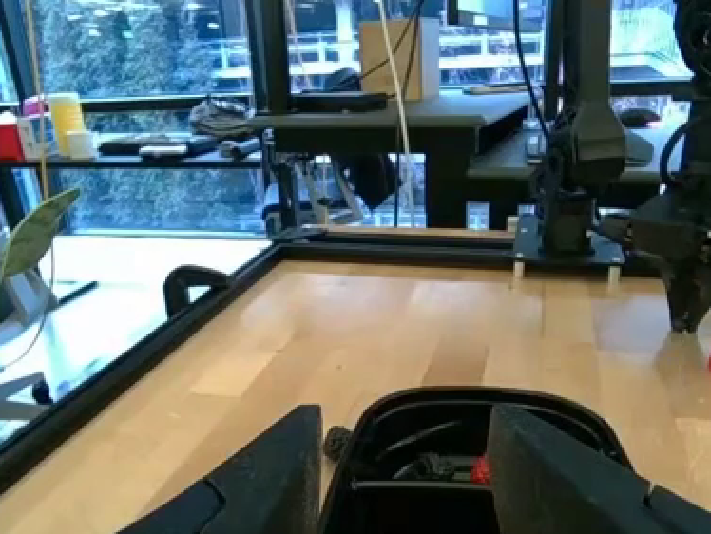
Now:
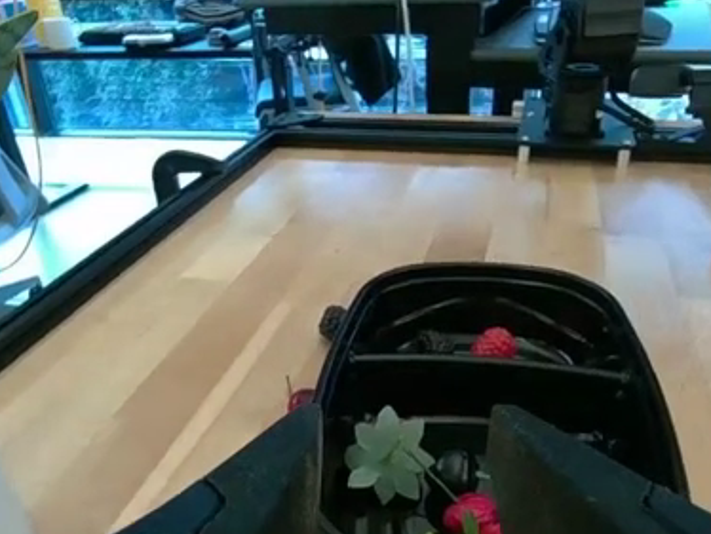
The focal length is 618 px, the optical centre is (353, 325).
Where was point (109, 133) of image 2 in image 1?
[120, 233]
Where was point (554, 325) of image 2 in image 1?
hidden
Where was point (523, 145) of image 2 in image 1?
[518, 261]
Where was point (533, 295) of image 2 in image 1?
hidden
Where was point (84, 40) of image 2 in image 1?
[103, 150]
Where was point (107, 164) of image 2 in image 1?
[117, 262]
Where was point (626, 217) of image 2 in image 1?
[618, 334]
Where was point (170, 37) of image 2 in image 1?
[184, 148]
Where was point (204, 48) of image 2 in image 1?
[215, 159]
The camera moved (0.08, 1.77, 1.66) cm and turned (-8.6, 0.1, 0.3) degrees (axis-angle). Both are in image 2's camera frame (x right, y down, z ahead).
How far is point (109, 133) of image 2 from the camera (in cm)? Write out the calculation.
Match in image 1: (120, 233)
Lens distortion: small
Without the rotation = (120, 233) rotated by (8.6, -0.1, -0.3) degrees = (110, 136)
Disparity in y = 136 - 133 = 3 px, too small to triangulate
Depth by eye ~ 346.1 cm
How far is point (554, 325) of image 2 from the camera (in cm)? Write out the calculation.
Match in image 1: hidden, so can't triangulate
Depth by eye ~ 36.3 cm
